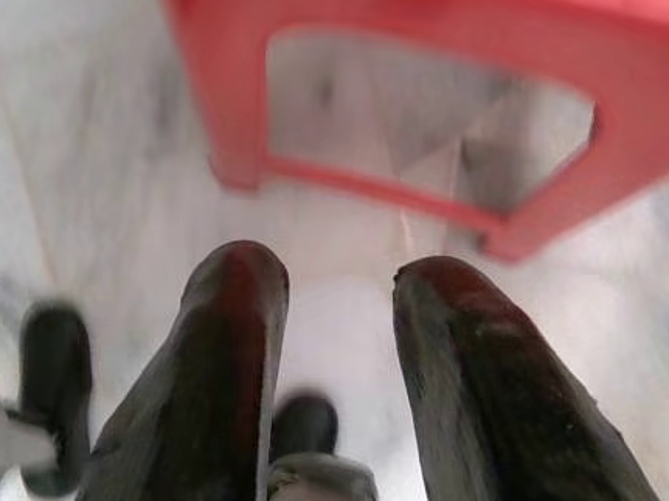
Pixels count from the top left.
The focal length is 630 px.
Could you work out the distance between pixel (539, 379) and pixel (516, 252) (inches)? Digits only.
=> 21.6
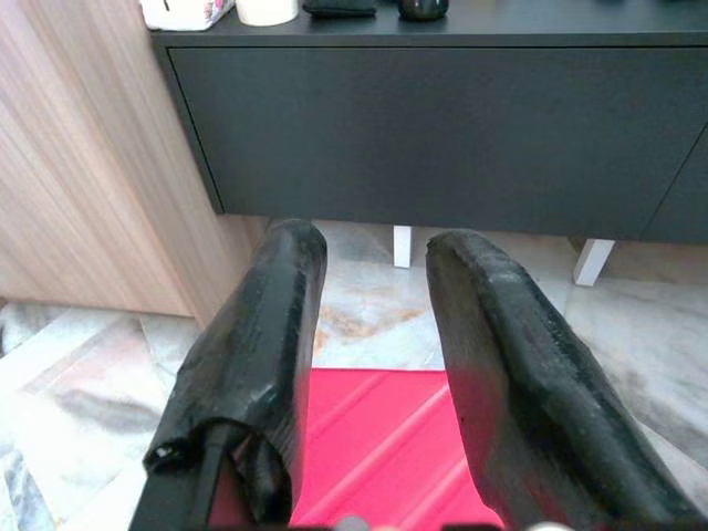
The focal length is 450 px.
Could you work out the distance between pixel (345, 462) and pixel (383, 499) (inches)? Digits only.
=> 1.4
